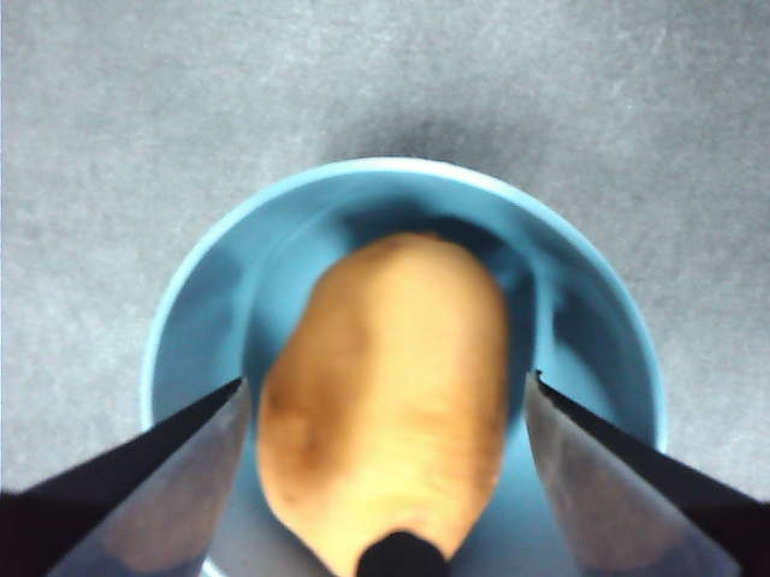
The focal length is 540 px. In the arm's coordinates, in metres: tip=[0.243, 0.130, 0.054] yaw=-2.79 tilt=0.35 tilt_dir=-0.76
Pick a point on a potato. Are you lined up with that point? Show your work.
Potato: pixel (392, 398)
Where the gripper would land: (394, 391)
Offset right in the image ≈ 0.002 m
Offset up in the image ≈ 0.002 m
Image right, in the arm's axes = (cos(yaw), sin(yaw)) = (cos(-2.79), sin(-2.79)) = (-0.939, -0.344)
Image up, in the arm's axes = (-sin(yaw), cos(yaw)) = (0.344, -0.939)
Move = offset right · image right + offset up · image up = 0.002 · (-0.939, -0.344) + 0.002 · (0.344, -0.939) = (-0.001, -0.003) m
Target = tip + move = (0.243, 0.130) + (-0.001, -0.003) = (0.242, 0.127) m
Length of the move = √((-0.001)² + (-0.003)²) = 0.003 m
Lined up (within 0.02 m)? 0.003 < 0.02, so yes
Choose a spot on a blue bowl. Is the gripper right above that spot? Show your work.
Blue bowl: pixel (205, 289)
Where the gripper would land: (394, 391)
Offset right in the image ≈ -0.049 m
Offset up in the image ≈ 0.024 m
Image right, in the arm's axes = (cos(yaw), sin(yaw)) = (cos(-2.79), sin(-2.79)) = (-0.939, -0.344)
Image up, in the arm's axes = (-sin(yaw), cos(yaw)) = (0.344, -0.939)
Move = offset right · image right + offset up · image up = -0.049 · (-0.939, -0.344) + 0.024 · (0.344, -0.939) = (0.054, -0.006) m
Target = tip + move = (0.243, 0.130) + (0.054, -0.006) = (0.297, 0.124) m
Length of the move = √(0.054² + (-0.006)²) = 0.054 m
Lined up (within 0.02 m)? 0.054 ≥ 0.02, so no
